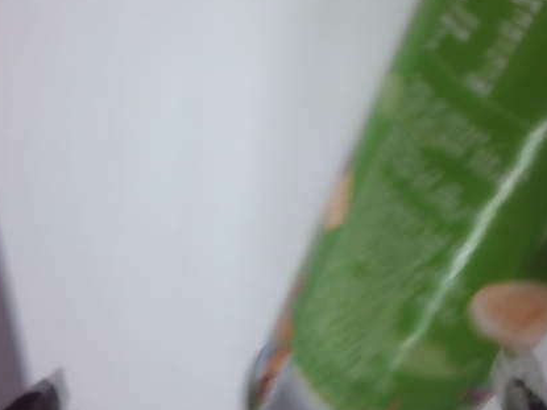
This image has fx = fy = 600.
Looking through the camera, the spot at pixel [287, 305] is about 18.9cm away.
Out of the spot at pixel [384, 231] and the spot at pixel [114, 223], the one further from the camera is the spot at pixel [114, 223].
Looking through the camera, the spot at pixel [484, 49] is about 10.9cm away.
